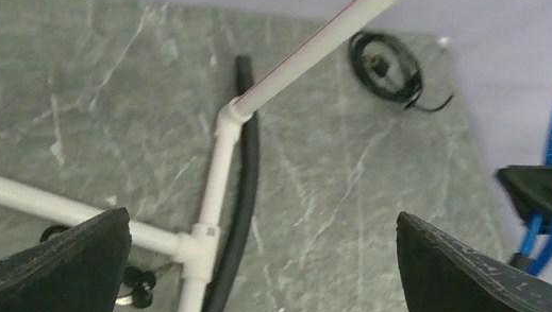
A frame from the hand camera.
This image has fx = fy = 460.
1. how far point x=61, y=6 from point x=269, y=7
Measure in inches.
Approximately 12.5 inches
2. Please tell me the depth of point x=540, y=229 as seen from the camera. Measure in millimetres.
Approximately 479 millimetres
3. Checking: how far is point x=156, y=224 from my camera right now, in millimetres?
Approximately 544 millimetres
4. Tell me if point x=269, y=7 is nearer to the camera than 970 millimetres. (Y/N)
Y
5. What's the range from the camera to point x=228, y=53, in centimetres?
Approximately 68.3 centimetres
